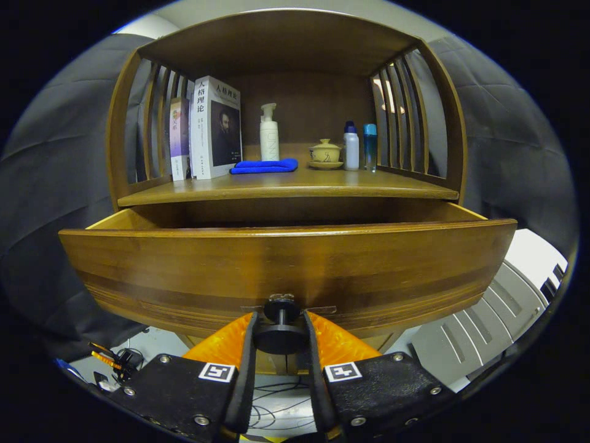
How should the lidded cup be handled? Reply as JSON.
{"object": "lidded cup", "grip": "gentle, around the body", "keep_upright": true, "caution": "the lid may be loose"}

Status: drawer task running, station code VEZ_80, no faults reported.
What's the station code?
The station code is VEZ_80.

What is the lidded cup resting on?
A saucer on the shelf

Distance of the spot at pixel (349,294) from camera < 31 centimeters? (Y/N)
Y

Depth-wise, the spot at pixel (141,255) or the spot at pixel (428,134): which comes first?
the spot at pixel (141,255)

When you look at this photo, can you tell me which of the two, the spot at pixel (357,101) or the knob seen at (281,335), is positioned farther away from the camera that took it?
the spot at pixel (357,101)

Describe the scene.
A gripper is at the front of a wooden cabinet whose drawer is pulled open. On the shelf above are books, a white pump bottle, a blue item, a lidded cup and two more bottles. Dark cloth hangs around the cabinet, and cables lie on the floor below.

